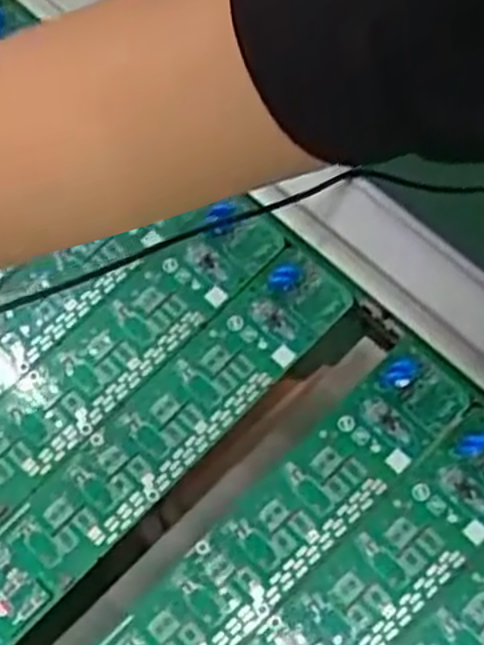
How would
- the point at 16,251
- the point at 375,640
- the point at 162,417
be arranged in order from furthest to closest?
the point at 162,417
the point at 375,640
the point at 16,251

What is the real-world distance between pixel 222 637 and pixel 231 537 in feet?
0.152

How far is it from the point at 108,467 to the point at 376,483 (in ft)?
0.434

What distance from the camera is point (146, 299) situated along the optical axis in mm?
460

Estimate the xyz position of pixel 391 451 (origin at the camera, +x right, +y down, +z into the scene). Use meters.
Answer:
(0.073, 0.064, 0.430)

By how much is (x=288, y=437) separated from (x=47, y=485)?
18.1 cm

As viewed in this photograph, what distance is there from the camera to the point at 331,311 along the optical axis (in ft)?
1.505

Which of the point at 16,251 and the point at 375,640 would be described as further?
the point at 375,640

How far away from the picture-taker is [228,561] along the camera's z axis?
410 mm

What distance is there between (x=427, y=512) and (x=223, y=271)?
0.527 feet

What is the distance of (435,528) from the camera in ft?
1.366

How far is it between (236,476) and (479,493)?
0.554ft

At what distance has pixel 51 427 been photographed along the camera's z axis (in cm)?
43.3

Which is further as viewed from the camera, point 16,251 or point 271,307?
point 271,307

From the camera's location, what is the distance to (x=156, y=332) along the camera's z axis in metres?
0.453

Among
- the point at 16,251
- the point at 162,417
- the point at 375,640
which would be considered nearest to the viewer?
the point at 16,251

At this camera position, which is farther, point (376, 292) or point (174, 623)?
point (376, 292)

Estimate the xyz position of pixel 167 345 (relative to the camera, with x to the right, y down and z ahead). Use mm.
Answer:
(-39, 12, 450)

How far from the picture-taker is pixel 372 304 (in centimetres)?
46.1

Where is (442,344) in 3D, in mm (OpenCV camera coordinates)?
(101, 12, 450)

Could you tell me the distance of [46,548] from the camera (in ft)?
1.350

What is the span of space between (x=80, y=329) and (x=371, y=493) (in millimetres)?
171

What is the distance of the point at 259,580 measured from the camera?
407mm
